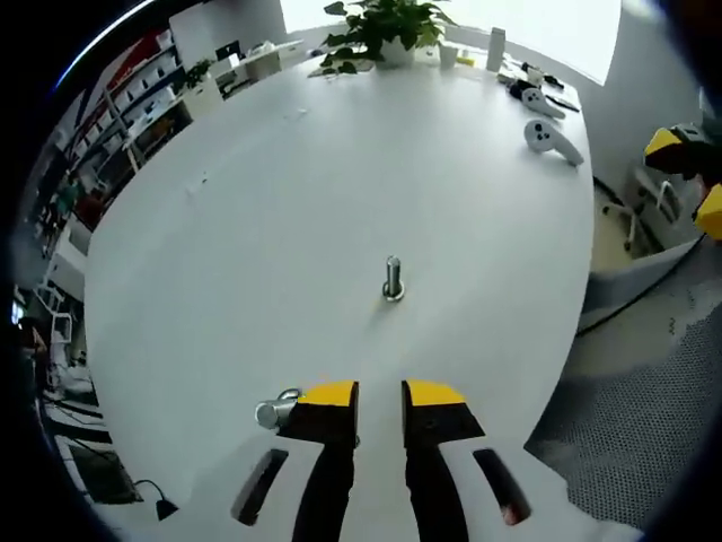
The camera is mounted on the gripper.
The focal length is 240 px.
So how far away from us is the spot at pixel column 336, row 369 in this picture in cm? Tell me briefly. Around 19.1 cm.
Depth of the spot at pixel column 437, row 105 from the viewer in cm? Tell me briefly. 39.8 cm or so.
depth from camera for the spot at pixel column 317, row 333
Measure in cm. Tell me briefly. 20.7 cm.
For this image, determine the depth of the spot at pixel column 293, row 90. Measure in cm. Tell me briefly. 50.8 cm, roughly.
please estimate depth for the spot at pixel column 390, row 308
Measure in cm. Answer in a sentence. The spot at pixel column 390, row 308 sits about 21.3 cm away.
